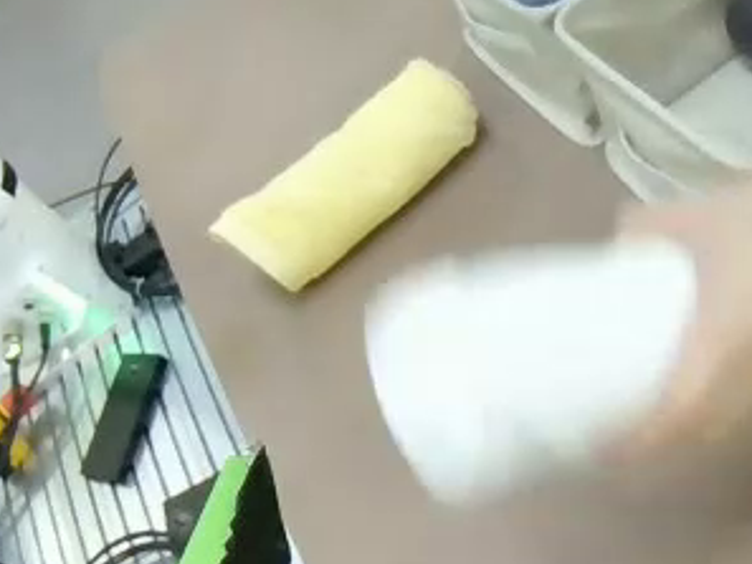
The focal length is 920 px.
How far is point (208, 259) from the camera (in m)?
0.81
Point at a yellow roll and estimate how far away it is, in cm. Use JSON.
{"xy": [320, 208], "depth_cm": 70.1}
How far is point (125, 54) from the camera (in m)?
1.09
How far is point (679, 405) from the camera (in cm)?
33.9
